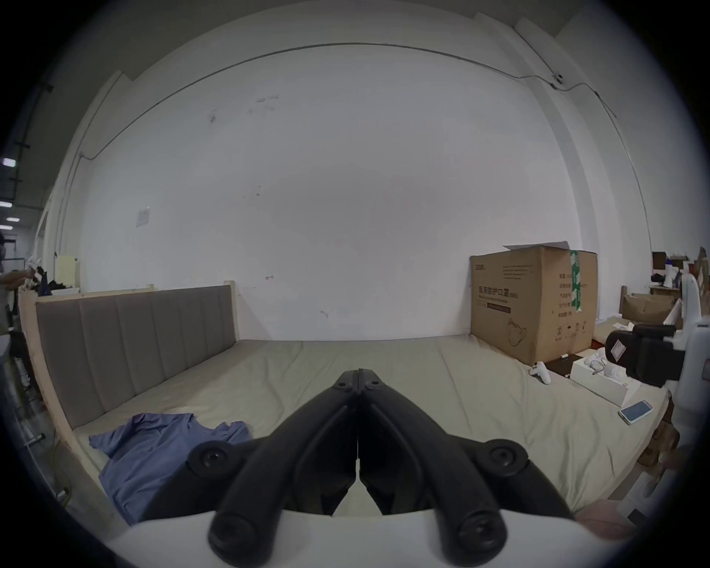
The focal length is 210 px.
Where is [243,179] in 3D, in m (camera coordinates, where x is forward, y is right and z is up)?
(1.196, -0.767, 0.727)

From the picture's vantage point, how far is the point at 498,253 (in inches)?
36.10

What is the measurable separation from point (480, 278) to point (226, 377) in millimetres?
1381

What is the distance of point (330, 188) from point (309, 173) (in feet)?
0.599

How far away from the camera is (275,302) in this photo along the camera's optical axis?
122.8 centimetres

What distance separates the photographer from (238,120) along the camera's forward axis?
3.837 ft

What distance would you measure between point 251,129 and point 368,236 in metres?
1.238

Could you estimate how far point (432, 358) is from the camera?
871 mm

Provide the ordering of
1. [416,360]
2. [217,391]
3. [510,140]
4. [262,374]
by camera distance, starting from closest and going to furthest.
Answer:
[217,391]
[262,374]
[416,360]
[510,140]

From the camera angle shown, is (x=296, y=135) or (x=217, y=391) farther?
(x=296, y=135)

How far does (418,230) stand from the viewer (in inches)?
47.84

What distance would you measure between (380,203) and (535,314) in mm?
1018

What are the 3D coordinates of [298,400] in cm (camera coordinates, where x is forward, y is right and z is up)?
(57.0, -17.5, -35.6)

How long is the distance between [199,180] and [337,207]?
114.1cm

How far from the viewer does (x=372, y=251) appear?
1.221 metres

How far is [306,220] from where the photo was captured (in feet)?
3.975

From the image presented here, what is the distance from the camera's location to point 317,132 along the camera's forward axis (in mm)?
1183

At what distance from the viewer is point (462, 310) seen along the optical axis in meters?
1.232

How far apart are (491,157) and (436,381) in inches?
62.10

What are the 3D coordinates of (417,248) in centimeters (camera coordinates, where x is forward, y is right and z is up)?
(122.0, 37.6, 21.9)

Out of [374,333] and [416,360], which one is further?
[374,333]

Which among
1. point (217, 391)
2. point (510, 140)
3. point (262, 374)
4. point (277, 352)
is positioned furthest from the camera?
point (510, 140)

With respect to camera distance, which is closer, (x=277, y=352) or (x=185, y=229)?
(x=277, y=352)
